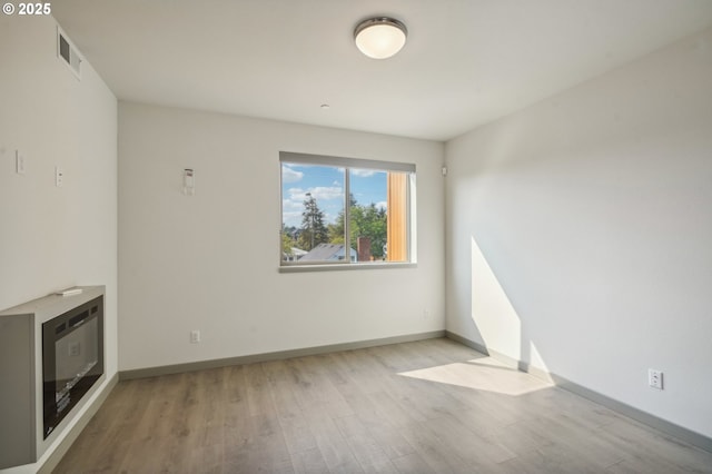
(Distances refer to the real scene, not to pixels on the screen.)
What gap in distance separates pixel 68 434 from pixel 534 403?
3351 millimetres

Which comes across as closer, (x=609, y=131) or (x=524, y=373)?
(x=609, y=131)

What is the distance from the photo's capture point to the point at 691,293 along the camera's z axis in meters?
2.17

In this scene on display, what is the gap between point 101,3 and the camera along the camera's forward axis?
1864 millimetres

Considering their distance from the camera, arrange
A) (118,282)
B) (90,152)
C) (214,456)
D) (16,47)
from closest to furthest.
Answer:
(16,47), (214,456), (90,152), (118,282)

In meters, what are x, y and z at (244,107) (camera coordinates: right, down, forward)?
(-1.12, -1.30, 3.32)

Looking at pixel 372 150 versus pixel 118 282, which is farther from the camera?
pixel 372 150

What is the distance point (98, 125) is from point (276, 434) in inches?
109

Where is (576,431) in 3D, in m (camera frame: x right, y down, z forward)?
(1.53, 1.34, 2.30)

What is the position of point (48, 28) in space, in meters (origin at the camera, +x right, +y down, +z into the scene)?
(-1.79, -1.21, 1.93)

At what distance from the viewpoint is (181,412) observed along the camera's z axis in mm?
2566

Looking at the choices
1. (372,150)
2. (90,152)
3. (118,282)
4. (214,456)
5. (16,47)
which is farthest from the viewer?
(372,150)

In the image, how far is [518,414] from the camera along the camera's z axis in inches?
99.6

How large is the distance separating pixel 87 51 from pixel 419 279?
392 centimetres

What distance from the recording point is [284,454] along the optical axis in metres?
2.06

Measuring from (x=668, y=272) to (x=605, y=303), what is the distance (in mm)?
493

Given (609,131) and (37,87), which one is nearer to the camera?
(37,87)

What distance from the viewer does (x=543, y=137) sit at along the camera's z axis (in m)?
3.16

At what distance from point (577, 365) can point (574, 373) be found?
0.27 feet

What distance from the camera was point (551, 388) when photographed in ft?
9.74

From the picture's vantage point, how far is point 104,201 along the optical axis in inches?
110

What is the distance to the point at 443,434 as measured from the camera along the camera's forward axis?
2.27 metres

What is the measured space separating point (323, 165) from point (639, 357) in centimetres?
335
